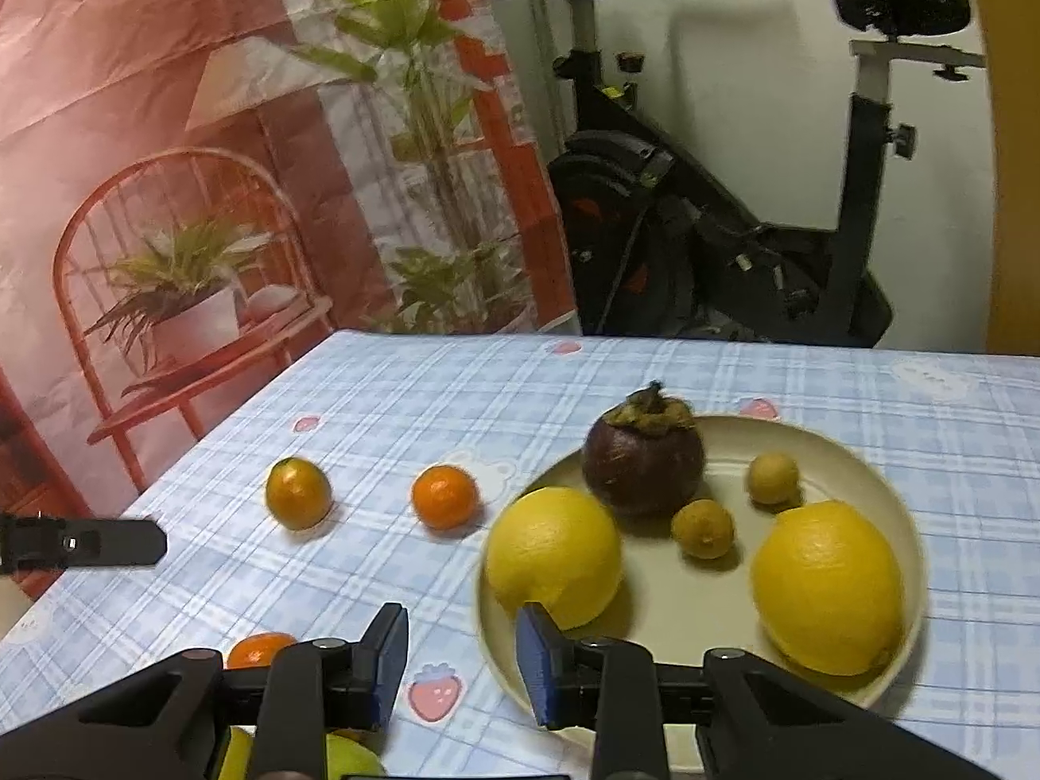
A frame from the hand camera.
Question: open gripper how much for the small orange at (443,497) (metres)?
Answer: 0.036 metres

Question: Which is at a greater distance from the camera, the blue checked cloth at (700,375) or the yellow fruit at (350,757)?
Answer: The blue checked cloth

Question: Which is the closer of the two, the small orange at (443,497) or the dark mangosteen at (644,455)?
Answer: The dark mangosteen

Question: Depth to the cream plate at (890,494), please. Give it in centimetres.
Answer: 20.8 centimetres

